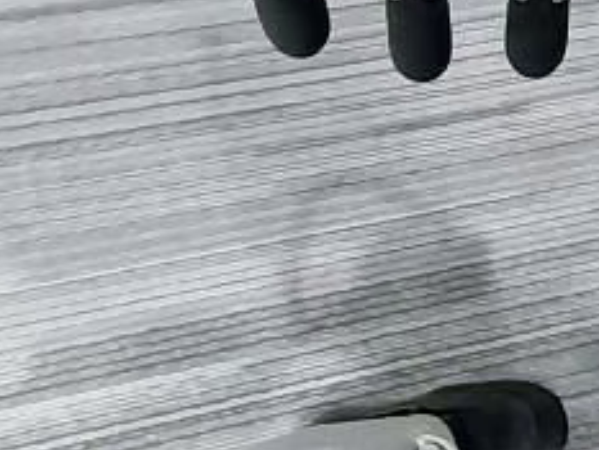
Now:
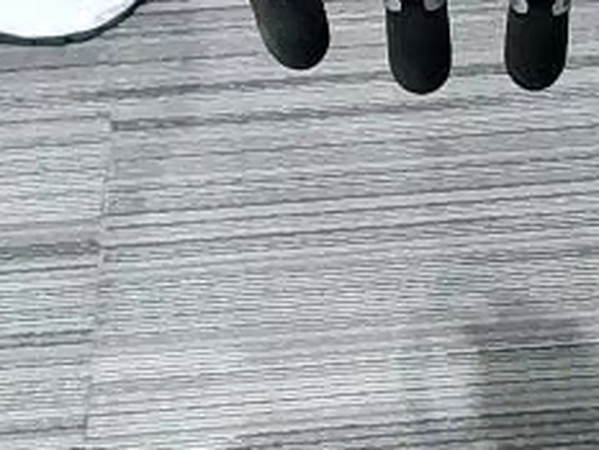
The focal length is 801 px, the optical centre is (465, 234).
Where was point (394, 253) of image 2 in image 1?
[179, 152]
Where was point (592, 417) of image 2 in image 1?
[399, 289]
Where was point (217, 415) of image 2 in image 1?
[3, 337]
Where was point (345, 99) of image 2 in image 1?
out of view
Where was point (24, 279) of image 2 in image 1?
out of view
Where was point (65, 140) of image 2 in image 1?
out of view
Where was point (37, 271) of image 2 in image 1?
out of view
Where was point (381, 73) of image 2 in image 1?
out of view
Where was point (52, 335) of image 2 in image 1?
out of view
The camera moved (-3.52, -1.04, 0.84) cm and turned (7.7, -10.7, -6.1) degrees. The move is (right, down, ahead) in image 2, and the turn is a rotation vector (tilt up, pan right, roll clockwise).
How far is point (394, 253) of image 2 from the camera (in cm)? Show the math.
In image 1: (179, 152)
Lens distortion: small
Corrected for the turn = (179, 152) rotated by (-7.7, 10.7, 6.1) degrees = (344, 241)
Disparity in x = 344 - 394 = -50 px
Pixels from centre = 344 - 465 = -121 px
Depth = (focal length * move right - pixels from centre * move ahead) / disparity = (801 * (-3.52) - (-121) * 0.84) / (-50) = (-2819.52 - (-101.64)) / (-50) = -2717.88 / (-50) = 54.4 cm
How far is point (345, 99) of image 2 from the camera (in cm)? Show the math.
In image 1: out of view, so can't triangulate
Depth by eye ≈ 58.6 cm
